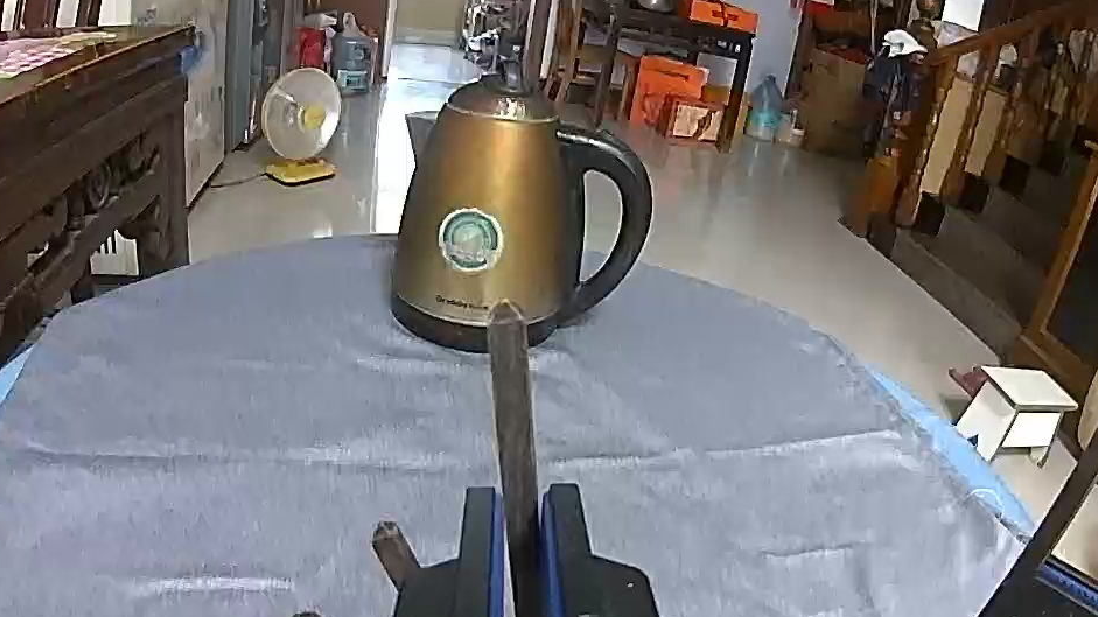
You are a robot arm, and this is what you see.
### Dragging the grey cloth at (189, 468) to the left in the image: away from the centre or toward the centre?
Away from the centre.

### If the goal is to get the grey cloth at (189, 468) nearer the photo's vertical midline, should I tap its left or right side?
Left.

